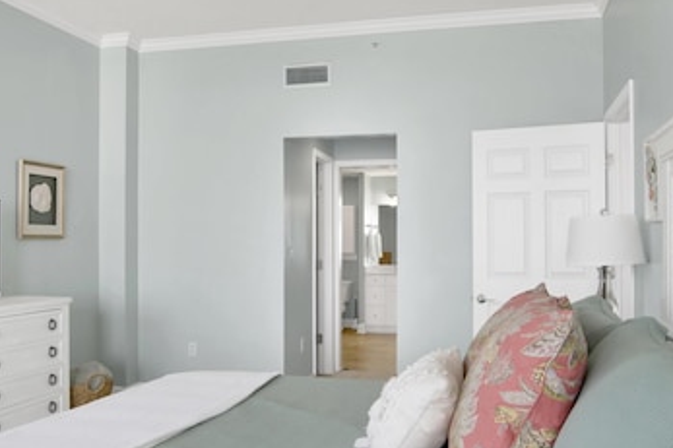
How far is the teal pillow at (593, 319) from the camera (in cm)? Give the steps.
Endpoints: (574, 302), (592, 350)
Actual span ≈ 15.3 cm
Apparent span = √((592 − 574)² + (350 − 302)²) = 51 px
Focal length ≈ 670 px
Depth = focal length × actual span / apparent span = 670 × 15.3 / 51 = 201.0 cm
